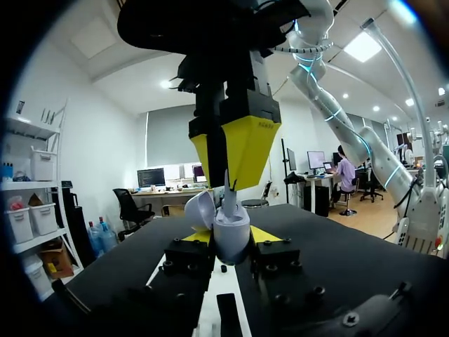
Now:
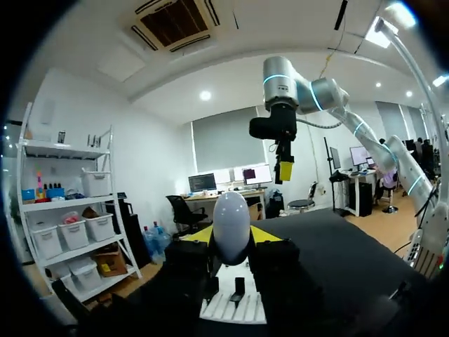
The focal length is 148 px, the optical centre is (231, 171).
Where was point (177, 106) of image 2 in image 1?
[135, 93]
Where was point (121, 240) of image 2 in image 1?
[64, 235]
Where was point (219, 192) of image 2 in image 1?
[168, 189]
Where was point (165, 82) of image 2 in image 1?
[129, 64]
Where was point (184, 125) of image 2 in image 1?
[139, 115]
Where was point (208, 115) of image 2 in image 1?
[164, 107]
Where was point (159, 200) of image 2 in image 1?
[106, 194]
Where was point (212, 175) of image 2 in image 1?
[161, 170]
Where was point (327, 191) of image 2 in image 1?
[281, 193]
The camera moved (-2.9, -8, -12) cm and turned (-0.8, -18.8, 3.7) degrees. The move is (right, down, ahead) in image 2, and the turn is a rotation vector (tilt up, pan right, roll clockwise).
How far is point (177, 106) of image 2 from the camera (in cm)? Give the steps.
In image 1: (135, 93)
Lens distortion: too large to triangulate
Depth by eye: about 245.1 cm
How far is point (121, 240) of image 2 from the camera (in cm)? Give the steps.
In image 1: (64, 235)
Lens distortion: too large to triangulate
Depth by eye: about 122.6 cm
